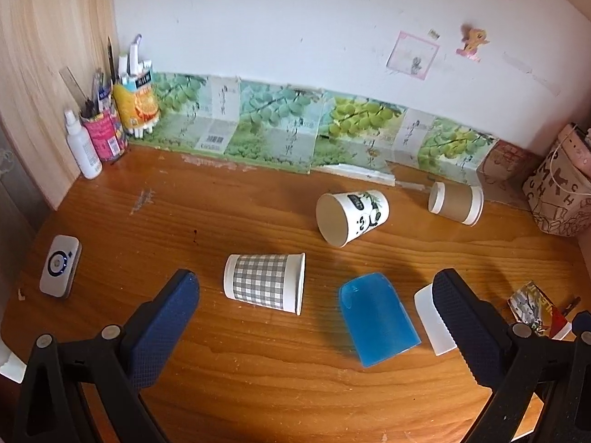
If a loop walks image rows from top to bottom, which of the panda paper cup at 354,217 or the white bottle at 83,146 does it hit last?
the panda paper cup
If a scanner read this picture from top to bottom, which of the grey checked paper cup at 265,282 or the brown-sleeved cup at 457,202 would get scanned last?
the grey checked paper cup
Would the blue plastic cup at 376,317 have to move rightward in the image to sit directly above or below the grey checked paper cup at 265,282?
no
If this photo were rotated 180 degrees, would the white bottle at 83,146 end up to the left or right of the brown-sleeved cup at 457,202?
right
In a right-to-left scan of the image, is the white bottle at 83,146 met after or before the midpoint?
after
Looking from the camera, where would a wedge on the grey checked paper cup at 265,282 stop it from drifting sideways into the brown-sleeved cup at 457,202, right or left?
right
